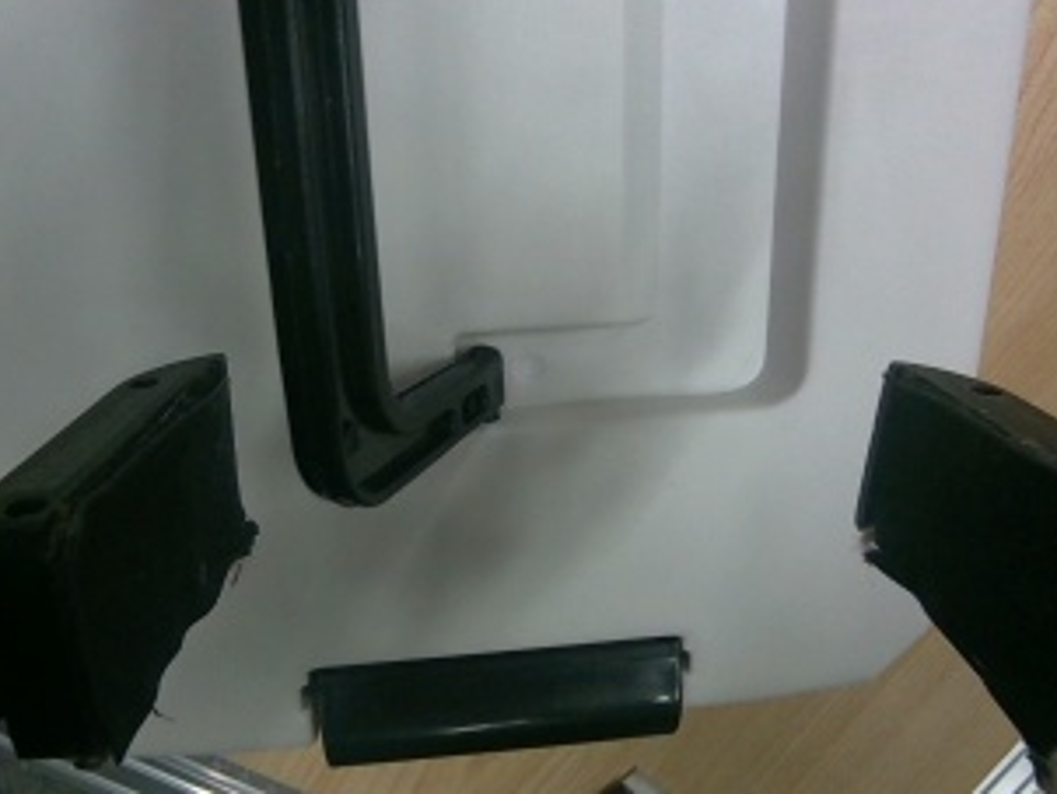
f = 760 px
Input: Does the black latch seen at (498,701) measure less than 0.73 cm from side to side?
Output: No
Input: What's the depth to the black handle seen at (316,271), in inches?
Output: 3.2 in
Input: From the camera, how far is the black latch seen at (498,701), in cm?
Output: 14.4 cm
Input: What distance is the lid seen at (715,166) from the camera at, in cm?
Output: 12.6 cm
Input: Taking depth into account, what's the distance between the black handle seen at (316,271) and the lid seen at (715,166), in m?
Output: 0.076 m
